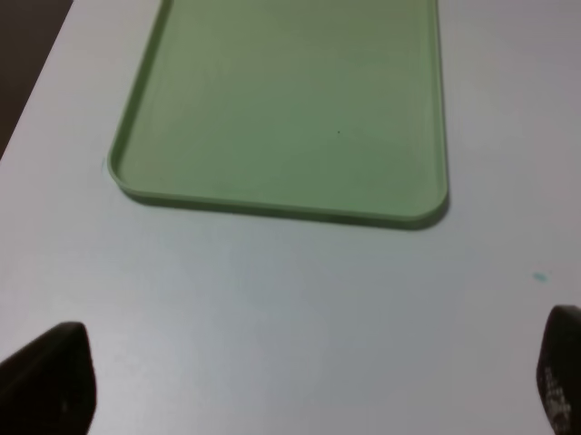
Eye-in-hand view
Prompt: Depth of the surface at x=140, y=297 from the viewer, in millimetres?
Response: 388 millimetres

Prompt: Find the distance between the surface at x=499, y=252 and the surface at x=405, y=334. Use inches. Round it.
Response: 4 inches

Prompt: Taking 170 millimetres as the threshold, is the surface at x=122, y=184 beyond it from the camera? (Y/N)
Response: Y

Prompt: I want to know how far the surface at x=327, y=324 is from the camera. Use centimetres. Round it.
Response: 38 centimetres

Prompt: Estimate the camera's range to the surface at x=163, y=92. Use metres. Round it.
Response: 0.49 metres

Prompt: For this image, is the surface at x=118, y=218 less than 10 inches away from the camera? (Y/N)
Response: N

